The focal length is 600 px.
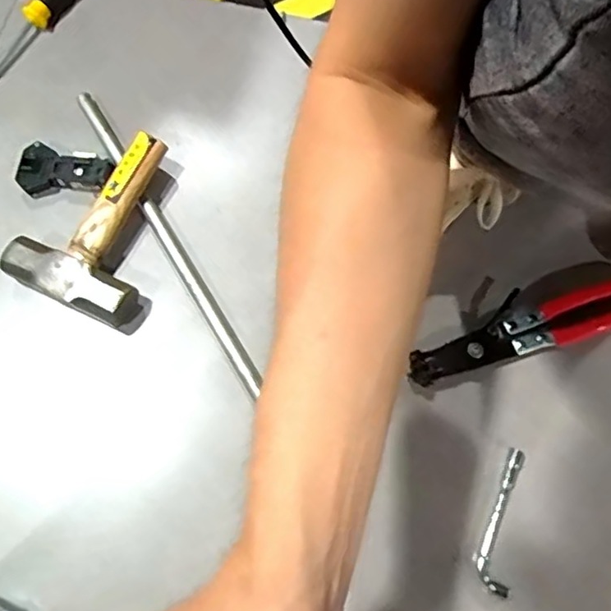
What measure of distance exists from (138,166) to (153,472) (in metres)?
0.262

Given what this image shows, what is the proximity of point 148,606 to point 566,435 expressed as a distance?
359mm

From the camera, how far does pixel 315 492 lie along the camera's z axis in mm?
237

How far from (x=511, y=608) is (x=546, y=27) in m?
0.415

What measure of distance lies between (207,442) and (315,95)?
31.4 centimetres

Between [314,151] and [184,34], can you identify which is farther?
[184,34]

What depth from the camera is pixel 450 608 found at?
459mm

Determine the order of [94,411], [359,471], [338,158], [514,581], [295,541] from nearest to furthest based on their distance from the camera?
[295,541]
[359,471]
[338,158]
[514,581]
[94,411]

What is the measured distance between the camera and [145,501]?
0.482 metres

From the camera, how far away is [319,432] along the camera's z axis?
0.808ft

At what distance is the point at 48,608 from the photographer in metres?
0.445

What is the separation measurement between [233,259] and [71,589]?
0.291 m

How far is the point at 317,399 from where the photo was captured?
0.822 ft

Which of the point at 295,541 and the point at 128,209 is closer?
the point at 295,541

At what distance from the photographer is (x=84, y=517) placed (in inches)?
18.66

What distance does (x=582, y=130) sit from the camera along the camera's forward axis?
0.187 metres

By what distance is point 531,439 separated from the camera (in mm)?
502

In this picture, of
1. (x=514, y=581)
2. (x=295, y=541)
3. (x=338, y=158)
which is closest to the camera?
(x=295, y=541)

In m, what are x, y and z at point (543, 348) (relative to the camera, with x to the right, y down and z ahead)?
(0.201, 0.036, 0.515)

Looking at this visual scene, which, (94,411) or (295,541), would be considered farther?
(94,411)

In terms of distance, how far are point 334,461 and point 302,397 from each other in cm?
2.9

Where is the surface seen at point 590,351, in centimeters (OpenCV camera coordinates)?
(24.5, 4.0, 52.4)

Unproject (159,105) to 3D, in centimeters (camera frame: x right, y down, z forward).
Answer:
(-14.5, -19.9, 58.4)
